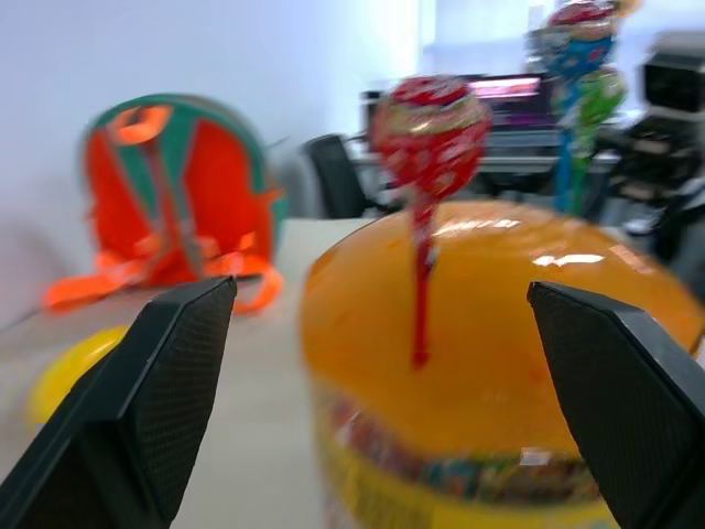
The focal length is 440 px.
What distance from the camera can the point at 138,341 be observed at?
0.07 m

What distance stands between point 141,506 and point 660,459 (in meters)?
0.07

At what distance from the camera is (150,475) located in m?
0.06

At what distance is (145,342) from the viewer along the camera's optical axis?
66 mm

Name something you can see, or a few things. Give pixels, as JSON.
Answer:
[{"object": "stick", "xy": [421, 277]}]

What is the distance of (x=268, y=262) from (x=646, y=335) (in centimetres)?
58.1

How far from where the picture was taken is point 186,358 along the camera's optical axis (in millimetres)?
73

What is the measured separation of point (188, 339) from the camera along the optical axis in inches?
2.91

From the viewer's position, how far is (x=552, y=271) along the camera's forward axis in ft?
0.39

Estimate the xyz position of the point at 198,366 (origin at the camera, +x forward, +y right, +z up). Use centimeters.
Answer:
(7.8, -2.7, -1.8)

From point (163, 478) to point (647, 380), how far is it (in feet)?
0.24

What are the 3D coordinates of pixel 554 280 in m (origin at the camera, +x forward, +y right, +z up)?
(0.115, 0.054, -0.004)

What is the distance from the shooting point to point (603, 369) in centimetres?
7.3

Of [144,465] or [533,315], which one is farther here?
[533,315]

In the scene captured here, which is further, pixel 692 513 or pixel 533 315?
pixel 533 315

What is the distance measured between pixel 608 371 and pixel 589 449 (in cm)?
1.6

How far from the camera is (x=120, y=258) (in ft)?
2.00
